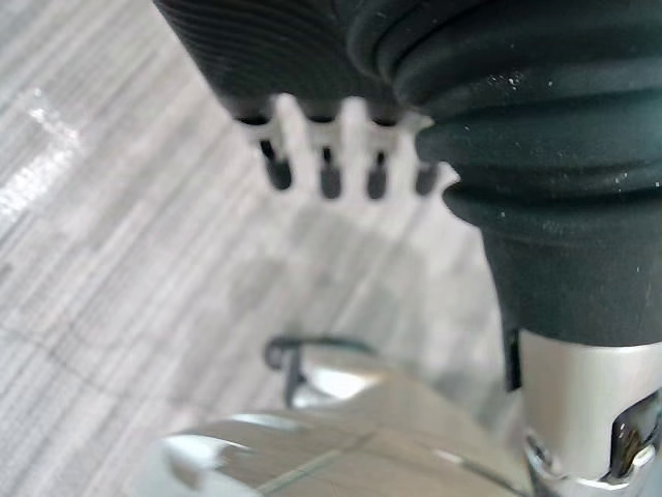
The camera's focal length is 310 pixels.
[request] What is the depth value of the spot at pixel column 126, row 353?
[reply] The camera is 0.487 metres from the spot at pixel column 126, row 353.
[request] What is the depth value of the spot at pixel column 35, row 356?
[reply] The camera is 0.470 metres from the spot at pixel column 35, row 356.
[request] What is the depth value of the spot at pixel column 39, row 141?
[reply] The camera is 0.515 metres from the spot at pixel column 39, row 141.
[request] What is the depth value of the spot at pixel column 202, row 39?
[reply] The camera is 0.080 metres from the spot at pixel column 202, row 39.
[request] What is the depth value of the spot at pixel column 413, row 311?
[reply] The camera is 0.556 metres from the spot at pixel column 413, row 311.
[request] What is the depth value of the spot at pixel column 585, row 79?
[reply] The camera is 0.050 metres from the spot at pixel column 585, row 79.
